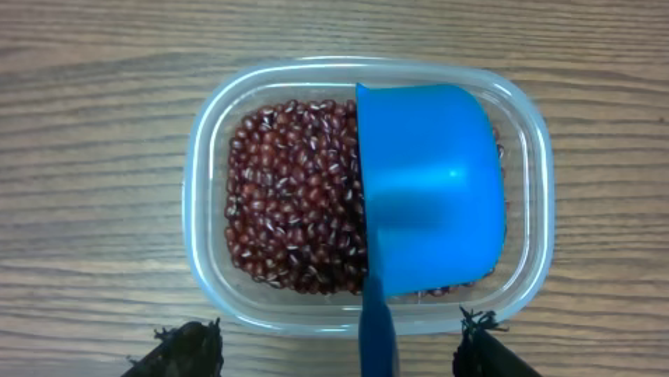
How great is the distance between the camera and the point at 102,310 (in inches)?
9.94

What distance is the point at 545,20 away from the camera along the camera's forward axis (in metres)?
0.28

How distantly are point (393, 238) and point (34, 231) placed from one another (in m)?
0.21

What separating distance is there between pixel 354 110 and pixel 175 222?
121 millimetres

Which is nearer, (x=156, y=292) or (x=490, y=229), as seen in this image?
(x=490, y=229)

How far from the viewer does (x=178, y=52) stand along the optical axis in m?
0.26

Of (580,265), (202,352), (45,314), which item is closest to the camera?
(202,352)

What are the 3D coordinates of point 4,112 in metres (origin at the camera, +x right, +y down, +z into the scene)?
(-0.182, -0.042, 0.252)

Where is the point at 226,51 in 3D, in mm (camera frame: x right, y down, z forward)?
(-63, -79, 263)

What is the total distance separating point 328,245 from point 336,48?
123 millimetres

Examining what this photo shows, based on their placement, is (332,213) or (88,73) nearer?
(332,213)

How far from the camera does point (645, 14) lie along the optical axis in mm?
283

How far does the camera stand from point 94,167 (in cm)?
25.5

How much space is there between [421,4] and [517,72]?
7.1 cm

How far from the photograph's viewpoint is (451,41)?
0.895ft

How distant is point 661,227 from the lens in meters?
0.28

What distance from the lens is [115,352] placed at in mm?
252

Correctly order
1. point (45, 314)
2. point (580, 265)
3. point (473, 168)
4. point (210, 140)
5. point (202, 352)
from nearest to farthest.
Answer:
point (202, 352)
point (473, 168)
point (210, 140)
point (45, 314)
point (580, 265)

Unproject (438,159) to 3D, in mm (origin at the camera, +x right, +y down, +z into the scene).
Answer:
(38, -11, 163)

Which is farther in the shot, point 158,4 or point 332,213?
point 158,4

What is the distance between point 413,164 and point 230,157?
0.309ft

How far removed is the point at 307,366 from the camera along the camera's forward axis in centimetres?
26.0

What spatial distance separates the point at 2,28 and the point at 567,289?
1.184 ft
